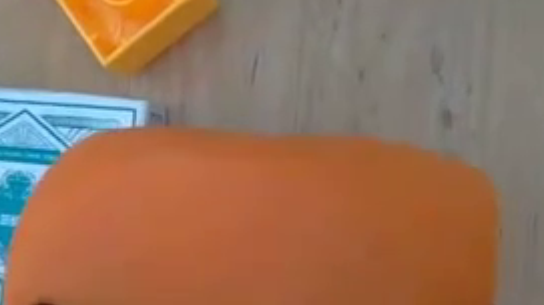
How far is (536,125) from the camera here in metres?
0.157

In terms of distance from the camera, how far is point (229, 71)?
0.529ft

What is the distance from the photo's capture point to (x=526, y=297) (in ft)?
0.520

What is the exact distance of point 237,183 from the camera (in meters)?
0.090

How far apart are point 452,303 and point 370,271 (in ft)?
0.038

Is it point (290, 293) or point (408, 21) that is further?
point (408, 21)

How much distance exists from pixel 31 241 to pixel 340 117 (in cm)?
8.7

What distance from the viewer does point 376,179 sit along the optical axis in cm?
9.0

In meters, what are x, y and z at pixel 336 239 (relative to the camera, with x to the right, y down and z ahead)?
(0.008, 0.012, 0.087)

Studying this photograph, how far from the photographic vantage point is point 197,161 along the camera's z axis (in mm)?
91

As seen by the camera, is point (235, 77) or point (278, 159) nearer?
point (278, 159)

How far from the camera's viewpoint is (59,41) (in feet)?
0.537

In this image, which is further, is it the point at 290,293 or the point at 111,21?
the point at 111,21

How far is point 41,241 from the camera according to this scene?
93mm

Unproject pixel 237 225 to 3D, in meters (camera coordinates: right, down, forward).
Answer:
(-0.005, 0.010, 0.089)

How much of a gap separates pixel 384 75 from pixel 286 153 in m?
0.073

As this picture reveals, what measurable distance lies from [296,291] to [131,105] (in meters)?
0.073

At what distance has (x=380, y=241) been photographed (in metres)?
0.087

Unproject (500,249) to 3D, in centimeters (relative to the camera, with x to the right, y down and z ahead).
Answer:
(5.3, 2.3, 15.9)

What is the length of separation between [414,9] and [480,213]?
0.258ft
